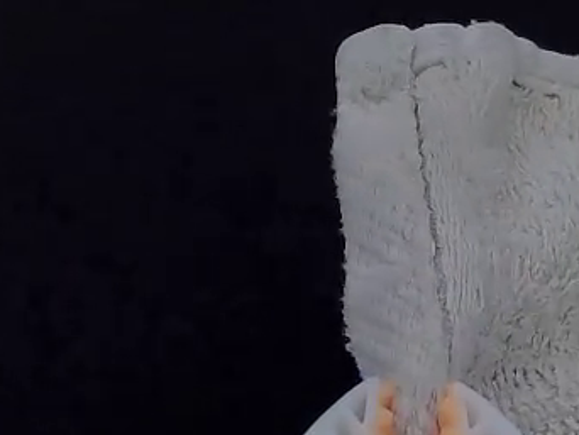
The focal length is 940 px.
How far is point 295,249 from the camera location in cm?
20.9

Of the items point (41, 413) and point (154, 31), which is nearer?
point (41, 413)

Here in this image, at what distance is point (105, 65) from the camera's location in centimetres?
23.9

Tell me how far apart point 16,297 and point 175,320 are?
0.039 meters

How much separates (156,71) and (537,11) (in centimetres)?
10.6

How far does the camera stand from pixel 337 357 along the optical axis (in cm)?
19.5

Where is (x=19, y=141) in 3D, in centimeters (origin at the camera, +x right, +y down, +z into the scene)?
(-7.0, -1.9, 22.6)

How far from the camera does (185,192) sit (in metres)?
0.217

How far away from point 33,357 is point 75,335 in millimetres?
11

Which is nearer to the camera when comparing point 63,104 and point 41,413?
point 41,413

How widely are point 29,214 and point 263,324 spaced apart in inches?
2.51

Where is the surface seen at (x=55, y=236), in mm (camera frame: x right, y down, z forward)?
(-55, 4, 211)

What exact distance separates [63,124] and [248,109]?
0.048 m

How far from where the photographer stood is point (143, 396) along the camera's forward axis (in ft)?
0.623

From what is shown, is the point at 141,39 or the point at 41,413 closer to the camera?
the point at 41,413

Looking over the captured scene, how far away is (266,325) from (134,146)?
58 mm

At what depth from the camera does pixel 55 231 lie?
0.694 ft

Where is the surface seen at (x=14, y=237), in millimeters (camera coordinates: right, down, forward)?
(-66, 4, 211)

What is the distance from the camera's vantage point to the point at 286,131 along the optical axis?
8.92 inches

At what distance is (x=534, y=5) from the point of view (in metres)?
0.250

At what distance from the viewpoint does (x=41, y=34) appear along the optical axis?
0.245 metres
